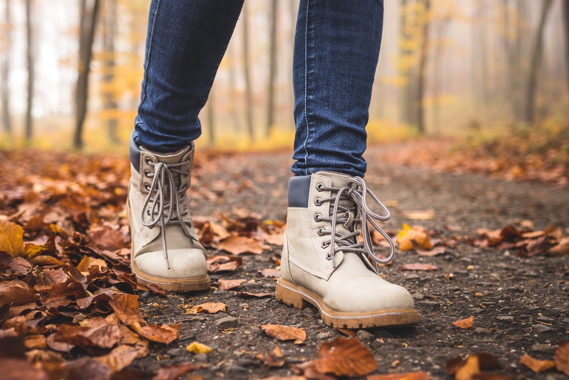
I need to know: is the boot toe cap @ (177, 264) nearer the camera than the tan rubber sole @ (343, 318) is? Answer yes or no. no
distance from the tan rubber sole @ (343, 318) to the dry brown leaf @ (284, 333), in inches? approx. 2.9 in
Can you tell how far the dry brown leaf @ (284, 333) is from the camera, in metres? approx. 0.594 m
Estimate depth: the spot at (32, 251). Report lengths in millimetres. approx. 726 mm
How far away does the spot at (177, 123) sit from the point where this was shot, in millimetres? approx. 755 mm
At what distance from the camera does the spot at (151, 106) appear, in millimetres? approx. 745 mm
